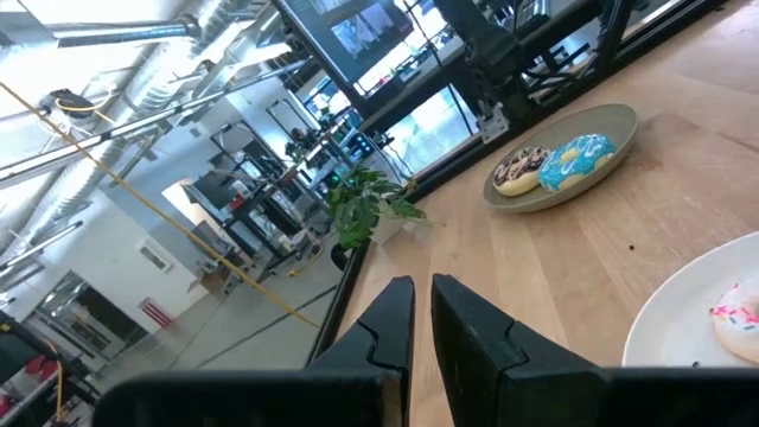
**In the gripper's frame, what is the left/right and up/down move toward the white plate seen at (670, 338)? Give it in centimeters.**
16 to the right, 9 down

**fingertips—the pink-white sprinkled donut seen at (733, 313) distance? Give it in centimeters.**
20

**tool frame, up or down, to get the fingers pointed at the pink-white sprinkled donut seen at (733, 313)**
down

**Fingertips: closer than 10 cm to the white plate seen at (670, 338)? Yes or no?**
no

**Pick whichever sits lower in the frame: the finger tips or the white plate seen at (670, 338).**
the white plate seen at (670, 338)

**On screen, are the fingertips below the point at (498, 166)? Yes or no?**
yes

